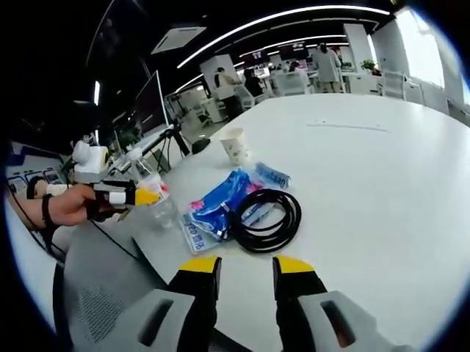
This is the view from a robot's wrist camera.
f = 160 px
Prompt: If you widened the canvas to add room next to the white paper cup on the side away from the bottle at (x=145, y=177), which edge would you extend, left or right?
Response: right

Prompt: Cutting the print down the middle and keeping only the left piece, would you still have most of the bottle at (x=145, y=177)?
Response: yes

